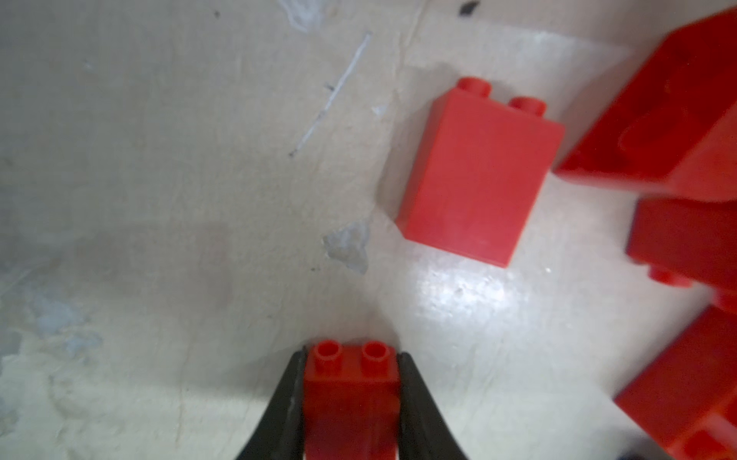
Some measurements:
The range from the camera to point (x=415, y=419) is 7 cm.
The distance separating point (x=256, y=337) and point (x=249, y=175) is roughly 5 cm.
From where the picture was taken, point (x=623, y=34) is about 7 cm away.
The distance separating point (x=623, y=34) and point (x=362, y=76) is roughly 8 cm.
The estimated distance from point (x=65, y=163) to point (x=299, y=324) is 9 cm.
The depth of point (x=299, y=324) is 9 cm.
